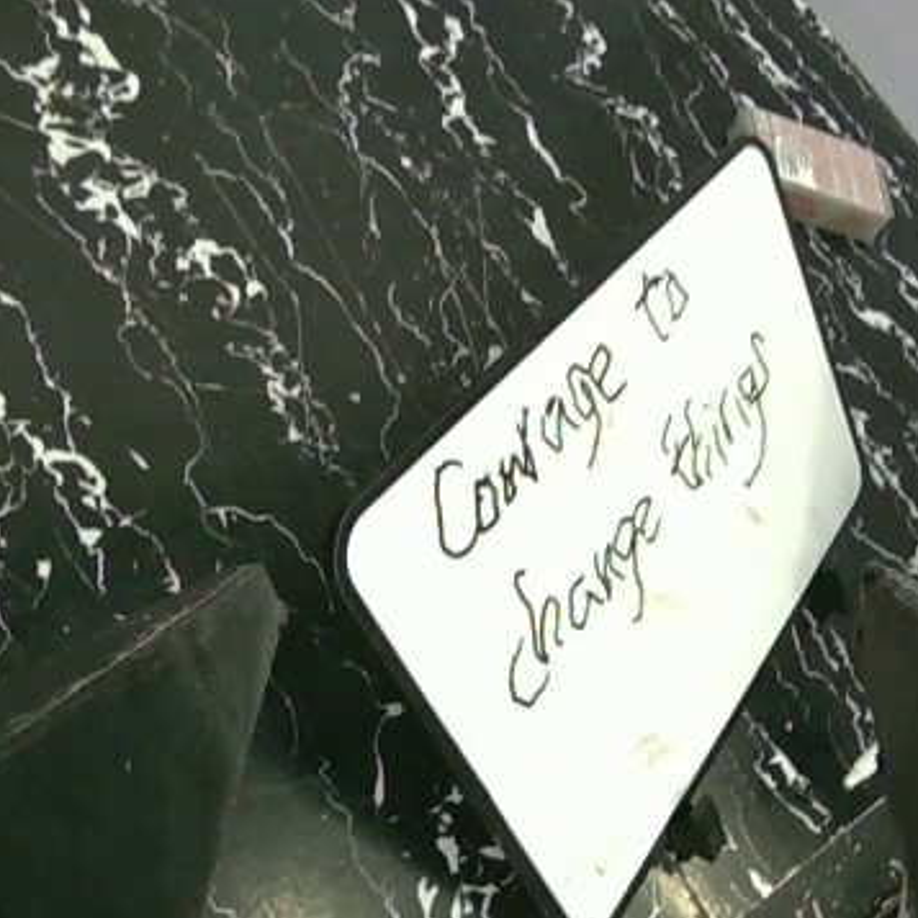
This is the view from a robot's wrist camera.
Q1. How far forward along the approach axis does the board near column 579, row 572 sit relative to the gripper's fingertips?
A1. 124 mm

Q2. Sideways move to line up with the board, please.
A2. 5 mm right

